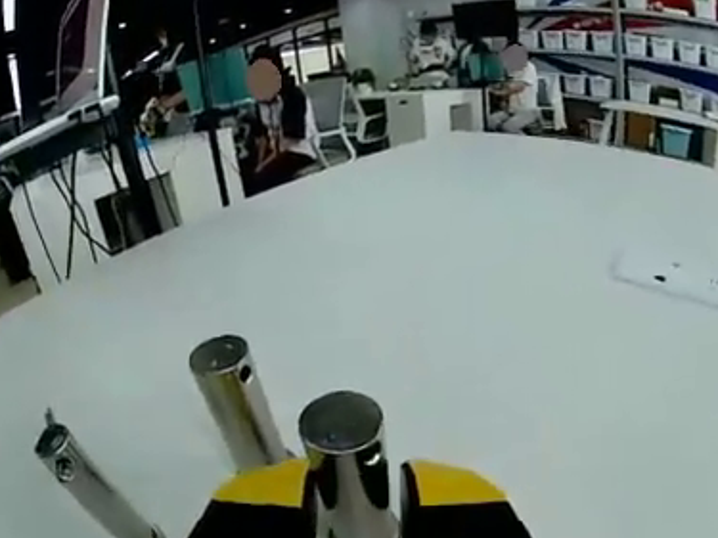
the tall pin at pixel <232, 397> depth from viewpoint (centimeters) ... 11.5
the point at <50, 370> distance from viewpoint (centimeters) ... 21.4
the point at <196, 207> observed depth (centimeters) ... 188.4
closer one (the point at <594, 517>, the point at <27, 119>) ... point at <594, 517>
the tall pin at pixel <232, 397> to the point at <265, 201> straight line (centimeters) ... 41.9
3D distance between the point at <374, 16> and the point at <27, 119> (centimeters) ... 490.3
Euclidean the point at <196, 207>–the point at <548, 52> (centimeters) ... 468.6
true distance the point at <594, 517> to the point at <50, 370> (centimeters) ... 31.9
